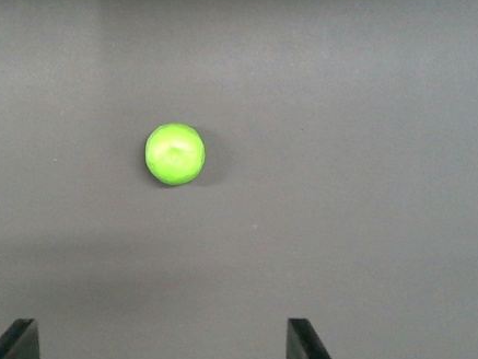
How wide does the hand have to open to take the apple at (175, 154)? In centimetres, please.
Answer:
7.5
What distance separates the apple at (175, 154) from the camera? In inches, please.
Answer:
20.2
